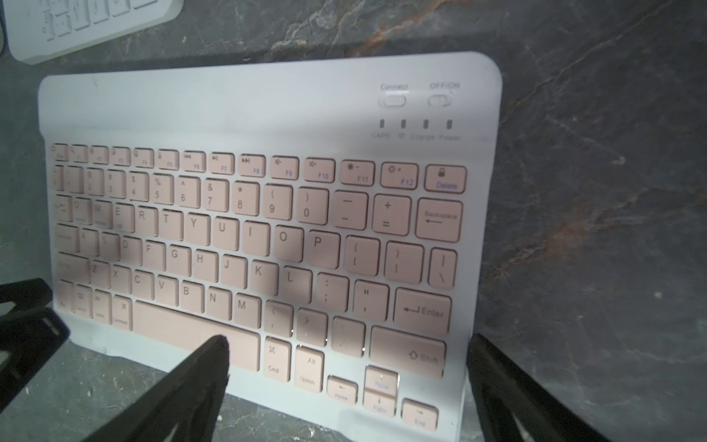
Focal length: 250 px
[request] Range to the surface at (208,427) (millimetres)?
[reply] Maybe 85 millimetres.
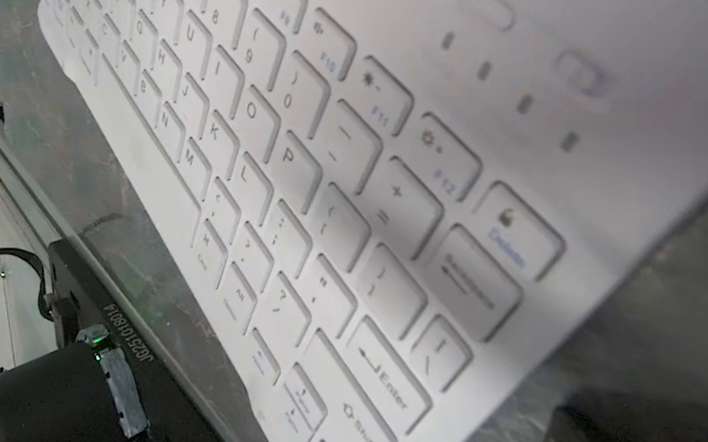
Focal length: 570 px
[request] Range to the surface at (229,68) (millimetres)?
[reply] Maybe 148 millimetres.
